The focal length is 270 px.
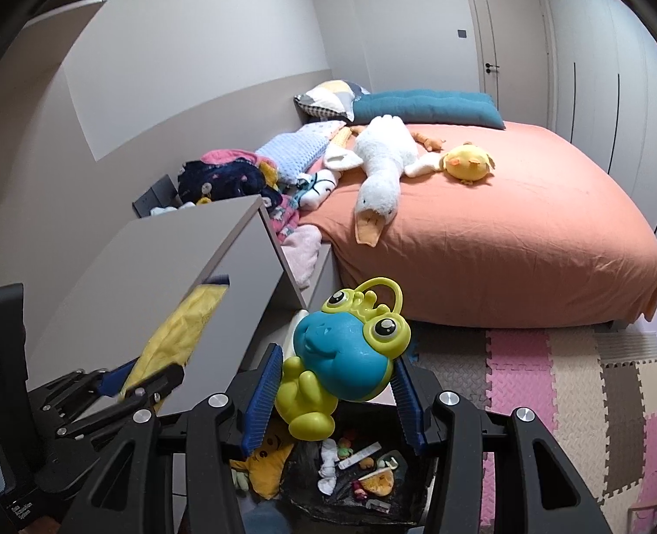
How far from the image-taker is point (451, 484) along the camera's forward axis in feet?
0.126

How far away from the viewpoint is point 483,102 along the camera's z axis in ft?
4.673

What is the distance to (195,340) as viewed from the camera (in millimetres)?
179

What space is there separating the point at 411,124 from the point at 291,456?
6.148 ft

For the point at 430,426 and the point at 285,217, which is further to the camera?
the point at 285,217

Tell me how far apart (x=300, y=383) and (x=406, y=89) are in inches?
116.48

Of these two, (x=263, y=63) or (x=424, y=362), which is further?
(x=263, y=63)

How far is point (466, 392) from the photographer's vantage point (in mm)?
770

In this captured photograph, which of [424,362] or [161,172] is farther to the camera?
[424,362]

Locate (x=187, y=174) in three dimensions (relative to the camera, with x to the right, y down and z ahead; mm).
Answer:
(-439, -293, 718)

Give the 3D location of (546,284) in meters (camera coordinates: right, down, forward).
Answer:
(0.732, 0.049, 0.679)

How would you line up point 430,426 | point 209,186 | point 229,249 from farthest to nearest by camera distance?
point 209,186 > point 229,249 > point 430,426

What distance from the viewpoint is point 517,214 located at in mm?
709

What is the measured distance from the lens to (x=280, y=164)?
0.910 meters

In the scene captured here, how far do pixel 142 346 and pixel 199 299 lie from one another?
143 mm

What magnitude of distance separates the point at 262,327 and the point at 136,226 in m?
0.435

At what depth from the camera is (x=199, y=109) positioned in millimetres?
832

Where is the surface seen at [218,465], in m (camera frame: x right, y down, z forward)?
(-0.026, 0.046, 0.046)

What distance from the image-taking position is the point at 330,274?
2.780 feet

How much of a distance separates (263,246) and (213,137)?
2.489 feet

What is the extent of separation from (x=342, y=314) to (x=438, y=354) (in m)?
0.944

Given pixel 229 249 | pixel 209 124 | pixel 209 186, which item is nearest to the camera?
pixel 229 249

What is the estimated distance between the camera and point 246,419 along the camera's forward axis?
6.7 cm
